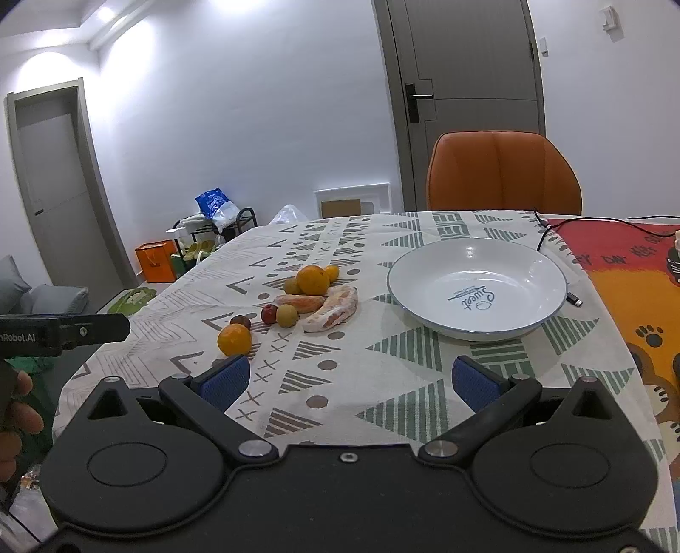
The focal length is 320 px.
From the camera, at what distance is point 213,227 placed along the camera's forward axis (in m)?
2.065

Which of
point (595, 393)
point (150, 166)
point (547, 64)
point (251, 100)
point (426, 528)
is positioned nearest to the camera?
point (426, 528)

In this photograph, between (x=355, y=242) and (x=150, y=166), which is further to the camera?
(x=150, y=166)

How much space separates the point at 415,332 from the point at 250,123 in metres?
1.940

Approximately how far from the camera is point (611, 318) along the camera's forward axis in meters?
0.254

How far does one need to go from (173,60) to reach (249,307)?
2.298m

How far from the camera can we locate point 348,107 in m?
1.644

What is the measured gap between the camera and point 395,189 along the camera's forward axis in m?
1.827

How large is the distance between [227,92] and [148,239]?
150.0 cm

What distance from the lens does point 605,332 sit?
250 millimetres

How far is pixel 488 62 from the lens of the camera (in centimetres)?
133.0

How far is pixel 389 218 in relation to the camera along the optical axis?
0.653m

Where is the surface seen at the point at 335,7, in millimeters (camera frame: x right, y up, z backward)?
(-80, 1581, -1331)

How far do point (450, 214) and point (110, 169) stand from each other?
112.50 inches

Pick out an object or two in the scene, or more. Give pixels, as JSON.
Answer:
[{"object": "black cable", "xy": [548, 226]}]

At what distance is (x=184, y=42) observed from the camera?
5.021 feet

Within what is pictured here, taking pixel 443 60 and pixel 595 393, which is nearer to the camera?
pixel 595 393

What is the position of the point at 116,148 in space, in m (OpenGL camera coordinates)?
(-2.030, 1.152, -2.030)
